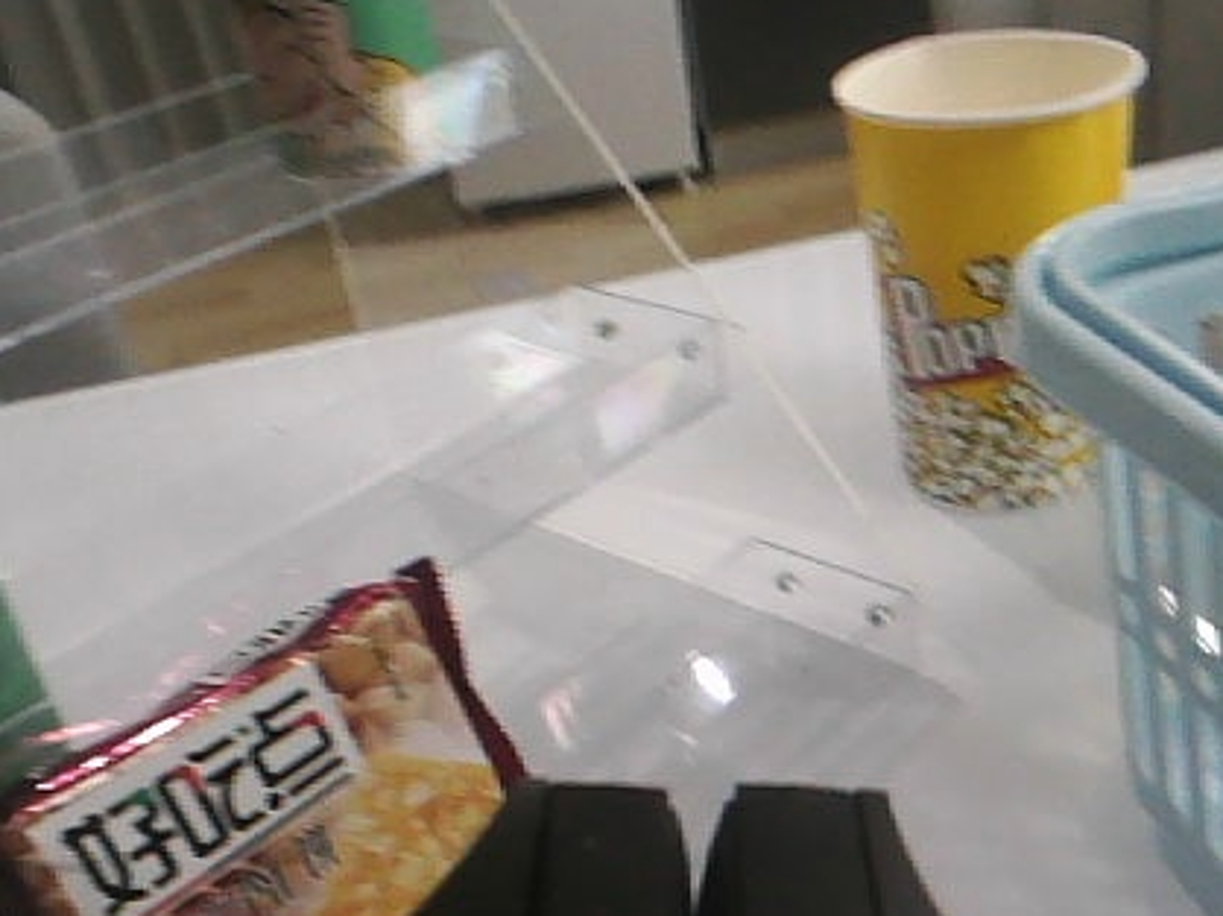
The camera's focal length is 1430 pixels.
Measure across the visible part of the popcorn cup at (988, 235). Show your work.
Actual span ≈ 20.4 cm
Opposite edges: (988, 33), (988, 507)
Span in pixels = 507 - 33 = 474 px
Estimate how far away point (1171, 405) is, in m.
0.312
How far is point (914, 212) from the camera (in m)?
0.568
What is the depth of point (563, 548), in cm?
66.1
